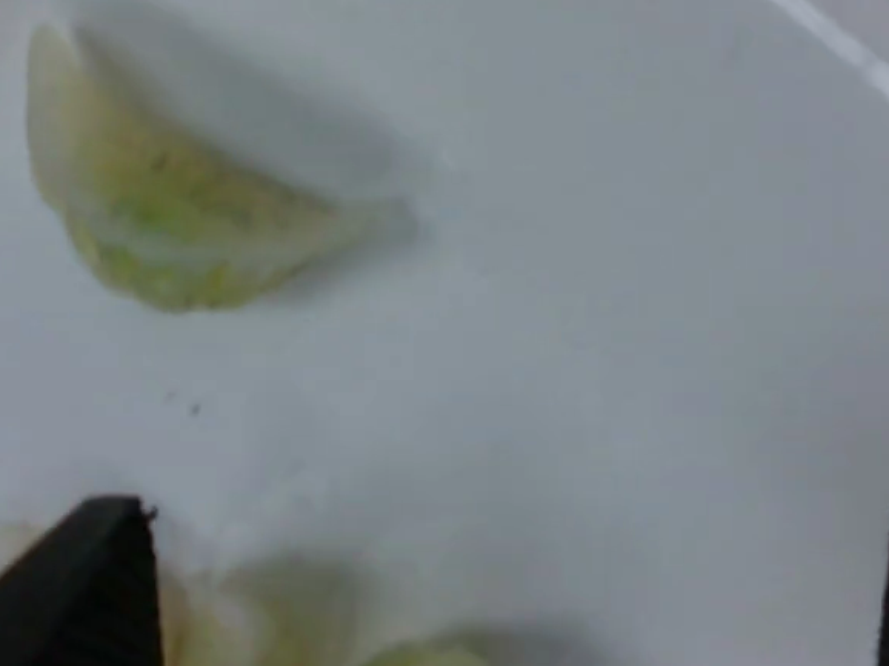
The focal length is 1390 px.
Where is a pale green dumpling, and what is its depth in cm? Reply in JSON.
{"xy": [196, 233], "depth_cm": 23.1}
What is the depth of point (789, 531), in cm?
24.6
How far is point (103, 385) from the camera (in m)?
0.244
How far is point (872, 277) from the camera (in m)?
0.234
